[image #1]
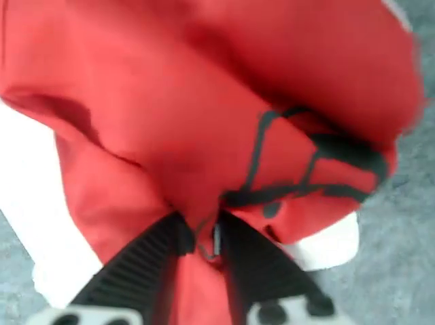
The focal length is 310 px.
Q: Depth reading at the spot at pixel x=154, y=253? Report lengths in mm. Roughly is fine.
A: 100 mm
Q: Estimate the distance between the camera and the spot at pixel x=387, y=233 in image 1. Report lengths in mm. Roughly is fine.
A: 174 mm
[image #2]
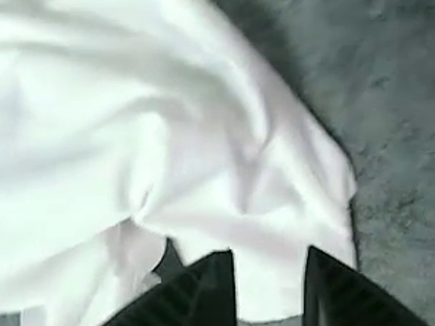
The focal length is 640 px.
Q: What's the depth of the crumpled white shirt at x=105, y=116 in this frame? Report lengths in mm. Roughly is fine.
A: 237 mm
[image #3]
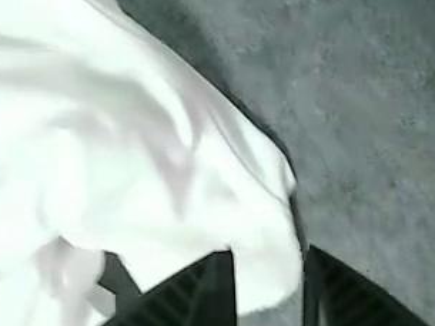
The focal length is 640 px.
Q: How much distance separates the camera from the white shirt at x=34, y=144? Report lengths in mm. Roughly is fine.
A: 223 mm
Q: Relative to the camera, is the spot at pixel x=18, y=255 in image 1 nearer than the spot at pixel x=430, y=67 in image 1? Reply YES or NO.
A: NO
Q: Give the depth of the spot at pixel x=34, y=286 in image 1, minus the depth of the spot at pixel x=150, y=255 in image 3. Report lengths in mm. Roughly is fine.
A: -47 mm
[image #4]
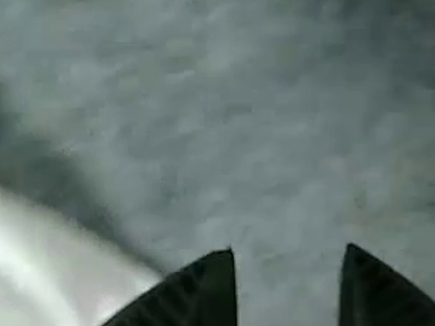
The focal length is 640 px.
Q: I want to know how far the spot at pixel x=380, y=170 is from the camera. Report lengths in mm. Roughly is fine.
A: 211 mm
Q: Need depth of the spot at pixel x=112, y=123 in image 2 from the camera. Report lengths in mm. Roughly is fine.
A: 233 mm
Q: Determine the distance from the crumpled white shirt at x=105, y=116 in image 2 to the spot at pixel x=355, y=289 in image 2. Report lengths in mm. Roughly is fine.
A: 144 mm
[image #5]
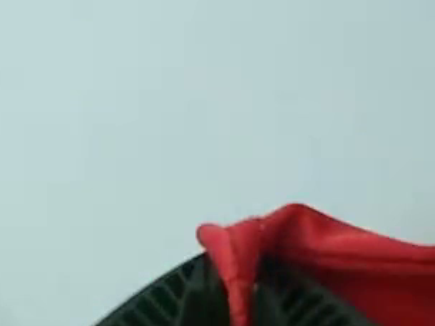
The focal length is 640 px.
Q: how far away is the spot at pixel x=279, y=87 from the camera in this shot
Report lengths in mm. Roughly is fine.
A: 547 mm
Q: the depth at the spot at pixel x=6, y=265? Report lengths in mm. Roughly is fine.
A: 591 mm
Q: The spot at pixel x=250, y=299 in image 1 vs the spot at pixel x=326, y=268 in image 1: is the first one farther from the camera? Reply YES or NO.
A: NO
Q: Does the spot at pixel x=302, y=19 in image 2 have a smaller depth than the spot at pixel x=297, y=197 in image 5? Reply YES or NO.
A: YES
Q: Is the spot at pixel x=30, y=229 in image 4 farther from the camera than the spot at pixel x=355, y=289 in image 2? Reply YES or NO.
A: YES
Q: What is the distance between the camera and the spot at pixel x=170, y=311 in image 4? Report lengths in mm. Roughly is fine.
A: 112 mm
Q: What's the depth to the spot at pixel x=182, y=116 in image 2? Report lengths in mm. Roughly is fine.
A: 228 mm
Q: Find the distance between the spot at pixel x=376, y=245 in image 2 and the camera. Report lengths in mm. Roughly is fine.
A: 267 mm
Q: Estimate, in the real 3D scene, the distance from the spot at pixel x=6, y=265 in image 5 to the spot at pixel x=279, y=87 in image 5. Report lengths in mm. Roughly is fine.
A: 288 mm
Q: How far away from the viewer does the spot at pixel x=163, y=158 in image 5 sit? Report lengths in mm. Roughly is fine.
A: 562 mm
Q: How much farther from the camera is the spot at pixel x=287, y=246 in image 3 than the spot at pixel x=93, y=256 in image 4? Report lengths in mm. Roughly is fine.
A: 39 mm
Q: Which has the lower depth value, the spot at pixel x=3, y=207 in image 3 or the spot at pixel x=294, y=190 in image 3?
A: The spot at pixel x=3, y=207 in image 3
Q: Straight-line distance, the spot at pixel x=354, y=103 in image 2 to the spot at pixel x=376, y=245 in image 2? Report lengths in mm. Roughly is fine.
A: 61 mm
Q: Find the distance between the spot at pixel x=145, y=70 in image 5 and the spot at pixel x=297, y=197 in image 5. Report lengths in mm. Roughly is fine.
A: 172 mm
